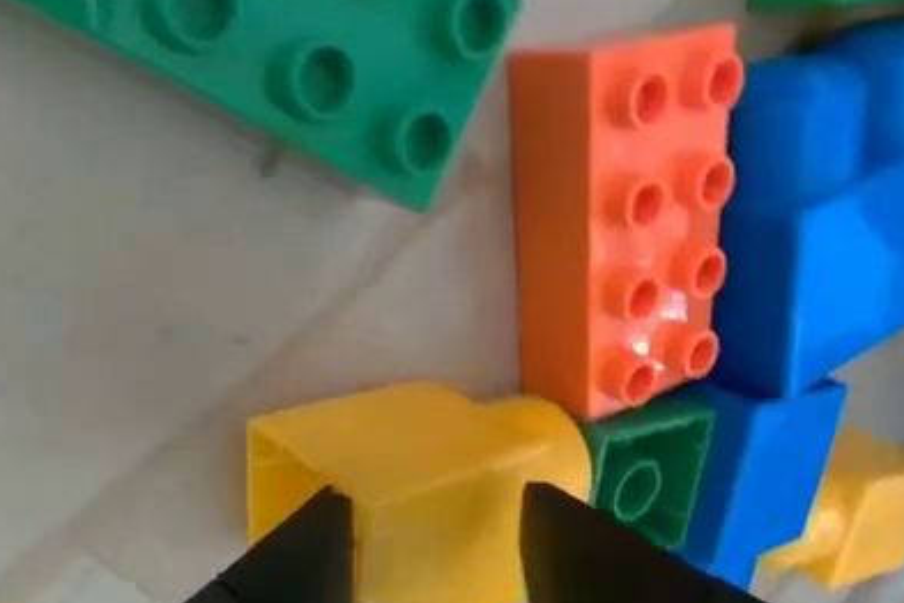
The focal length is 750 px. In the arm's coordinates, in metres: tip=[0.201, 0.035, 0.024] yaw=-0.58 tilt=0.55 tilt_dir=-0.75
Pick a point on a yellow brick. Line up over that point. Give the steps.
Yellow brick: pixel (392, 498)
Going straight down, the gripper lands at: (431, 508)
Gap right in the image ≈ -0.010 m
Gap up in the image ≈ 0.009 m
Image right, in the arm's axes = (cos(yaw), sin(yaw)) = (cos(-0.58), sin(-0.58)) = (0.836, -0.548)
Image up, in the arm's axes = (-sin(yaw), cos(yaw)) = (0.548, 0.836)
Move = gap right × image right + gap up × image up = -0.010 × (0.836, -0.548) + 0.009 × (0.548, 0.836) = (-0.003, 0.013) m
Goal = tip + move = (0.201, 0.035) + (-0.003, 0.013) = (0.198, 0.048) m
Distance to move = √((-0.003)² + 0.013²) = 0.013 m
Already lined up (within 0.02 m)? 0.013 < 0.02, so yes
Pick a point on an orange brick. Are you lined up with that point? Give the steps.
Orange brick: pixel (631, 210)
Going straight down, the gripper lands at: (431, 508)
Gap right in the image ≈ 0.041 m
Gap up in the image ≈ 0.038 m
Image right, in the arm's axes = (cos(yaw), sin(yaw)) = (cos(-0.58), sin(-0.58)) = (0.836, -0.548)
Image up, in the arm's axes = (-sin(yaw), cos(yaw)) = (0.548, 0.836)
Move = gap right × image right + gap up × image up = 0.041 × (0.836, -0.548) + 0.038 × (0.548, 0.836) = (0.055, 0.009) m
Goal = tip + move = (0.201, 0.035) + (0.055, 0.009) = (0.256, 0.044) m
Distance to move = √(0.055² + 0.009²) = 0.056 m
Lined up (within 0.02 m)? 0.056 ≥ 0.02, so no
